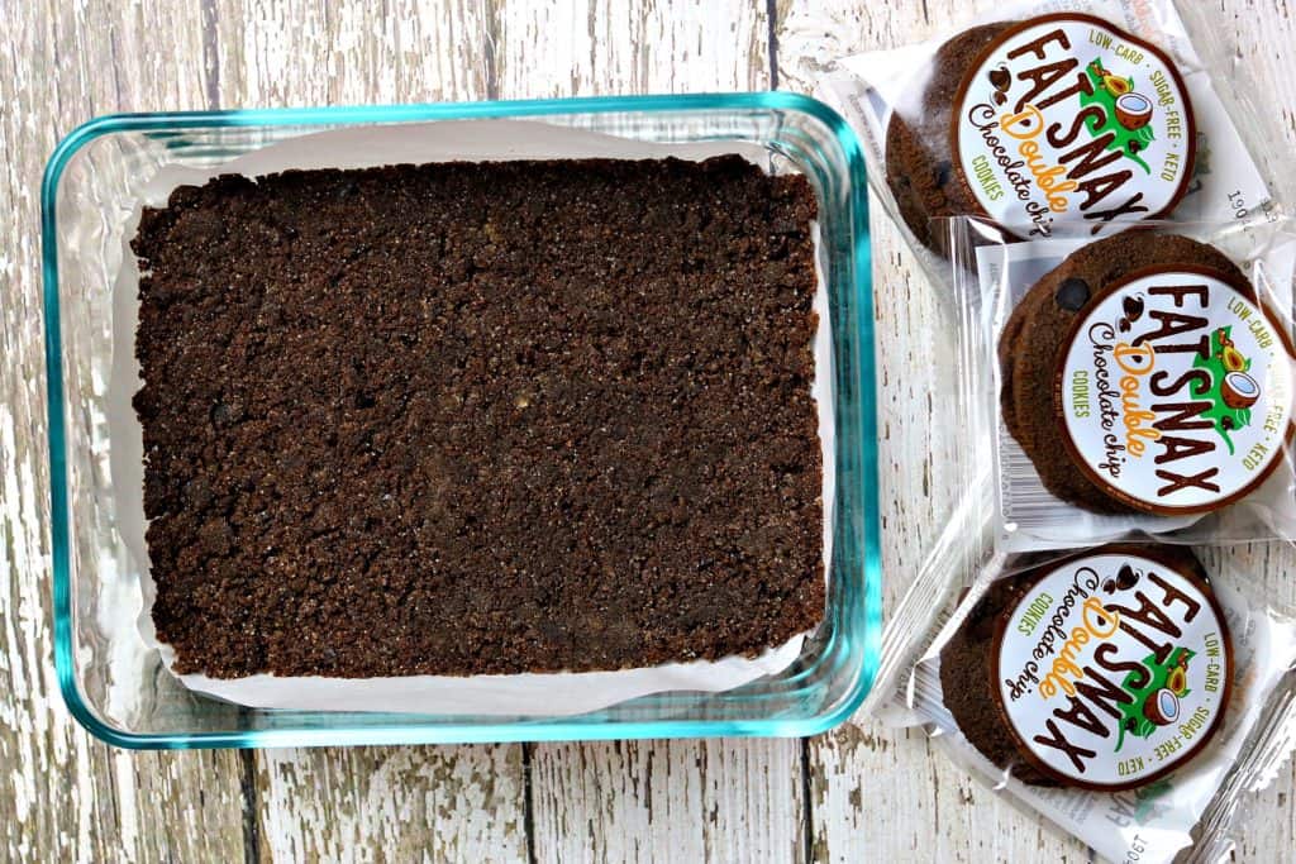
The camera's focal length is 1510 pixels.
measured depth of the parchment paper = 15.1 inches
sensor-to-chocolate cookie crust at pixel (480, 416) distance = 15.0 inches
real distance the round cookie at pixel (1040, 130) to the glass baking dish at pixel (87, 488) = 10.3 inches
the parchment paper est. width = 7.6 inches
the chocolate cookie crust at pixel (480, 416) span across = 6.6 inches
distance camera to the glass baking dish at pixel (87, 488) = 15.1 inches
